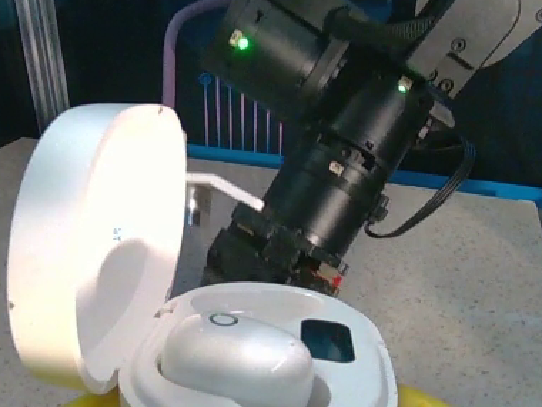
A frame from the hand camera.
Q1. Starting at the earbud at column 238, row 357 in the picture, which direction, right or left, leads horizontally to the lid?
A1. Left.

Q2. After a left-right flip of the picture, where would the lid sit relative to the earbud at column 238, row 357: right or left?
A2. Right.

